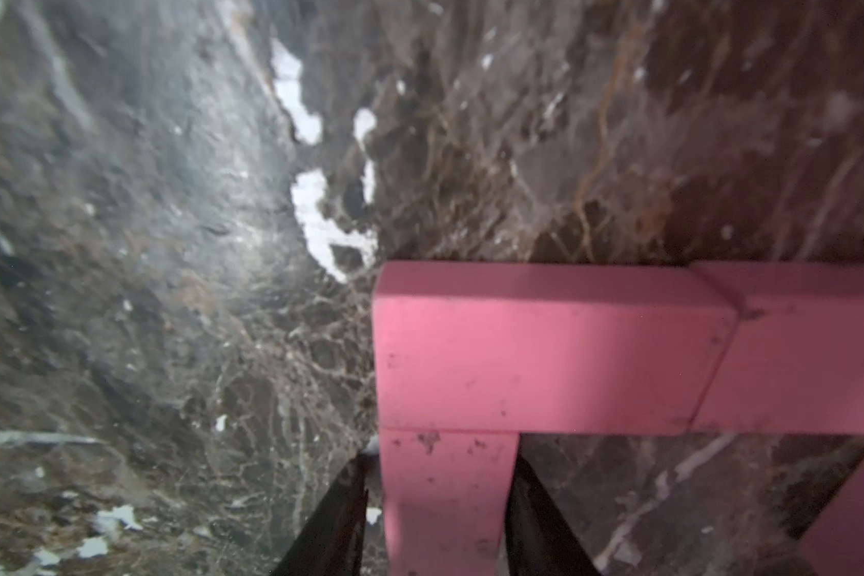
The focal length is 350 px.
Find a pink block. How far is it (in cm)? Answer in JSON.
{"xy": [450, 492], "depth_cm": 7.8}
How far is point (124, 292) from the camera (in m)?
0.075
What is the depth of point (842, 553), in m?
0.093
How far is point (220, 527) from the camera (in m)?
0.111
